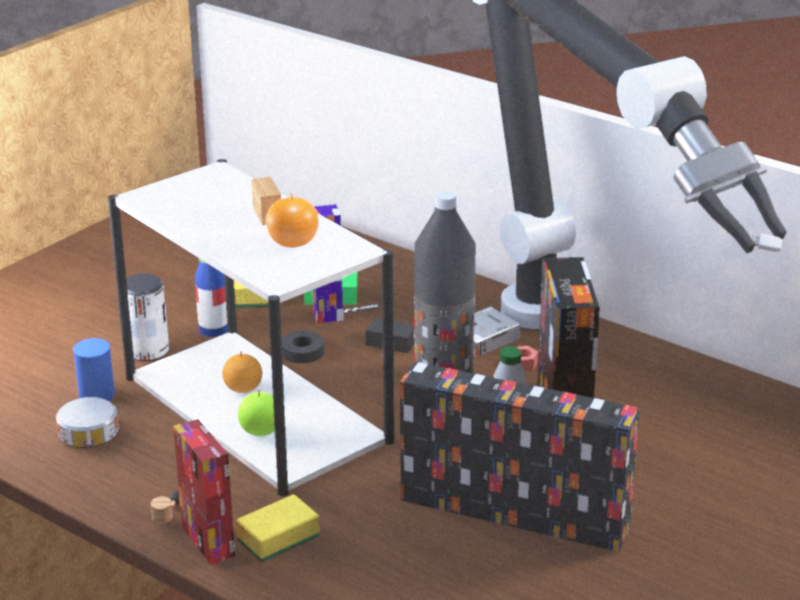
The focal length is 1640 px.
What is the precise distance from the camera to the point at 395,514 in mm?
2174

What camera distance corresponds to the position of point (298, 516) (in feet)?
6.935

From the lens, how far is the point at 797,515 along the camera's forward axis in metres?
2.168

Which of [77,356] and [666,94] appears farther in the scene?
[77,356]

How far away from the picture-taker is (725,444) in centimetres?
231.2

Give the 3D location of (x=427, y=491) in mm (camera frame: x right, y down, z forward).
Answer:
(36, 254, 2174)

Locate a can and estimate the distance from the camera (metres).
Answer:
[87, 422], 2.305 metres

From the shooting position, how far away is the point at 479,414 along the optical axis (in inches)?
82.01

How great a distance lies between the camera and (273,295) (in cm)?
207.2

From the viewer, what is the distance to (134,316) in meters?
2.472

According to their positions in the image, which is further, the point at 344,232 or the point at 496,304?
the point at 496,304

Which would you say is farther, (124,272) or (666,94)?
(124,272)

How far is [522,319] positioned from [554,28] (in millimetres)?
489

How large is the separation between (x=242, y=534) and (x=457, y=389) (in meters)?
0.334

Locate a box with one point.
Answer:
(204, 491)

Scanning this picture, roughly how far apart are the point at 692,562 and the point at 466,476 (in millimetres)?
308

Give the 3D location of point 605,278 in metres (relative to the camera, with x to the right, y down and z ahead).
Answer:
(0.333, -0.035, 2.654)

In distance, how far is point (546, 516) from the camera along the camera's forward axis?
6.951 feet

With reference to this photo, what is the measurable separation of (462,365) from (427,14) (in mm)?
3791
